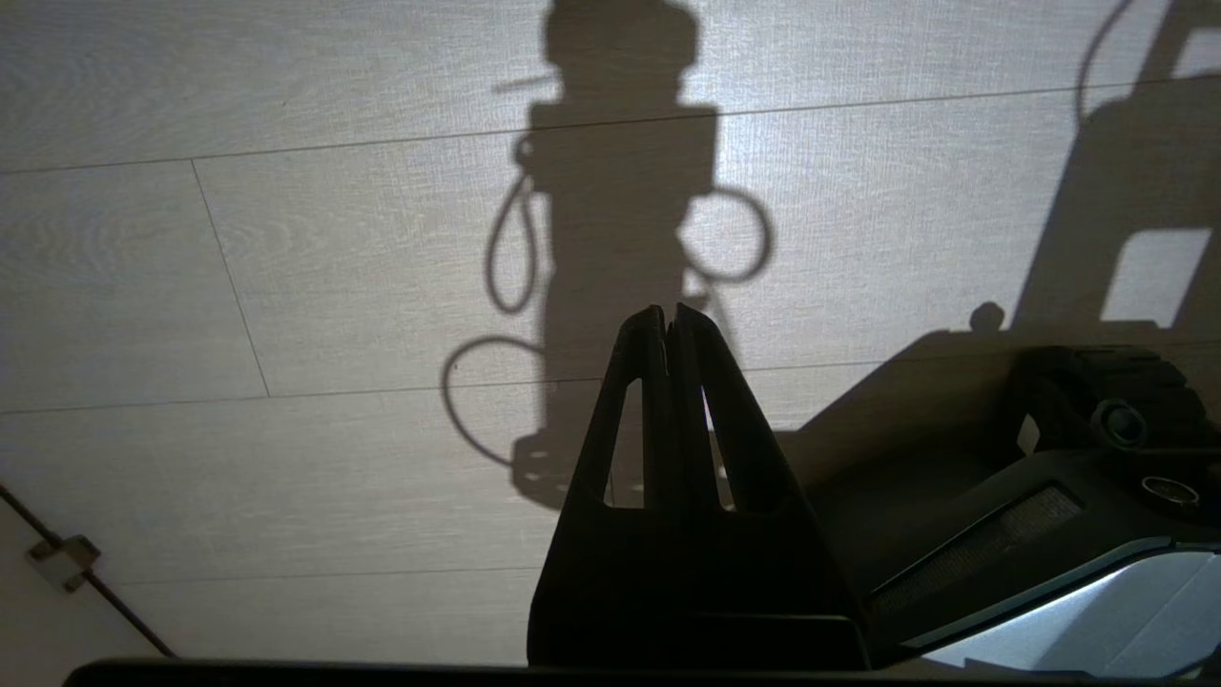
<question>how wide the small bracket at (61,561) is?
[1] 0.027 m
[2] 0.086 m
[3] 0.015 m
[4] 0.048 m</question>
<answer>[4]</answer>
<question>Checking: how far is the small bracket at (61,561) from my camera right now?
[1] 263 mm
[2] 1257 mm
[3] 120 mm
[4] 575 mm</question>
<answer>[4]</answer>
